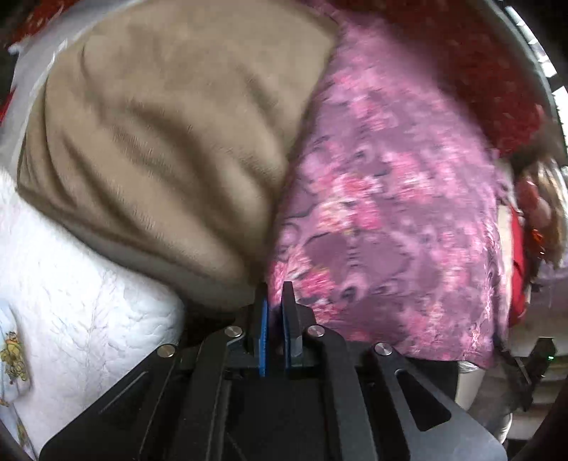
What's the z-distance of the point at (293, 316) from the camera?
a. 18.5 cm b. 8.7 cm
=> b
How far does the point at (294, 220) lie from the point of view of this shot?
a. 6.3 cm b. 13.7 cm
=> b
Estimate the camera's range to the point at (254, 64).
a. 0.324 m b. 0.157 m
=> b
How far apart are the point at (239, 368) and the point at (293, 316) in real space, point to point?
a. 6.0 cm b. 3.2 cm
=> b
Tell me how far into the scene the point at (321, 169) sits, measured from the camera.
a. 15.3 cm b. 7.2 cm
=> a
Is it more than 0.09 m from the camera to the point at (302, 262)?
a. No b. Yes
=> b
